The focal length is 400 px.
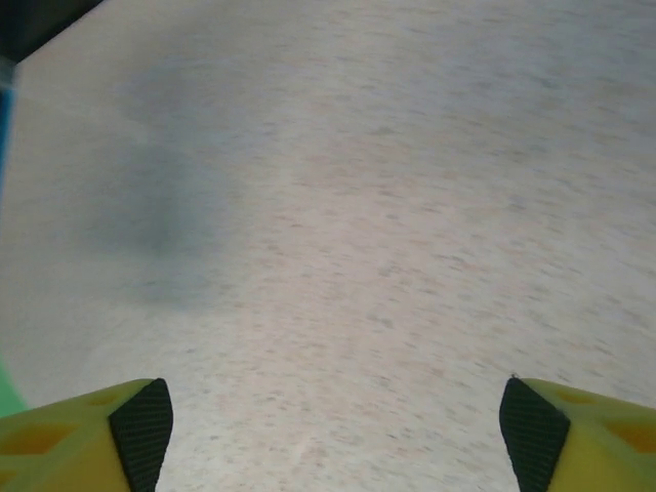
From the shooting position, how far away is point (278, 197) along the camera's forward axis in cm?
31.9

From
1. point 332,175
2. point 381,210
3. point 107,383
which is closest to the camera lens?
point 381,210

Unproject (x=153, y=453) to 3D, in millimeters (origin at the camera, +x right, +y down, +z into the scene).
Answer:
(-38, 44, 87)

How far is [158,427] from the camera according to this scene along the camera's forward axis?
89 millimetres

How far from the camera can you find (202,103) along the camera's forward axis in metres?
0.390

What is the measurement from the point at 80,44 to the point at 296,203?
49.1cm

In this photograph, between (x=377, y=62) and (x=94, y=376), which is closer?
(x=377, y=62)

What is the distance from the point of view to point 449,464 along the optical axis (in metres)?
0.222

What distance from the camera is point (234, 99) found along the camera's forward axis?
0.364 meters

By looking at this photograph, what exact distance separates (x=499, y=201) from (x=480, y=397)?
10.9 cm

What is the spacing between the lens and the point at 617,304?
19.0 centimetres

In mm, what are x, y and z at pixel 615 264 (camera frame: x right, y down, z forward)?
(139, 7, 193)

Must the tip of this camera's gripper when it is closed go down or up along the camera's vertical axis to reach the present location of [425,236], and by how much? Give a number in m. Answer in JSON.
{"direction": "up", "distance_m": 0.043}

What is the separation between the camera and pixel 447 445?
8.83 inches

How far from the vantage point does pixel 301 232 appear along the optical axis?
0.989 feet

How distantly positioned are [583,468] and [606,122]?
7.82 inches

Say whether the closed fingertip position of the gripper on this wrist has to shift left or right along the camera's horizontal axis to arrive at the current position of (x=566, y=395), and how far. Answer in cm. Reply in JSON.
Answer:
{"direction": "right", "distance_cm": 4.6}

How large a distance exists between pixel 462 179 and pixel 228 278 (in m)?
0.203

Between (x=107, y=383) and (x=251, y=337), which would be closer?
(x=251, y=337)

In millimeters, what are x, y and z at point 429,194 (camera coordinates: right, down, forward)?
(63, -35, 250)

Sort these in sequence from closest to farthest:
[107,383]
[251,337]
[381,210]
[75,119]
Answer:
[381,210] → [251,337] → [107,383] → [75,119]

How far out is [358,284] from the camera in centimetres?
26.9

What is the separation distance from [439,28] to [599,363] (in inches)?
8.66

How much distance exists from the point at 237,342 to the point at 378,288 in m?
0.132

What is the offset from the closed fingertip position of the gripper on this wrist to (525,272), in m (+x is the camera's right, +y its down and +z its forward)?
(0.104, -0.023, 0.122)

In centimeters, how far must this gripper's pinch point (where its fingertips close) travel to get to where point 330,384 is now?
18.6

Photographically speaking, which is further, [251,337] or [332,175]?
[251,337]
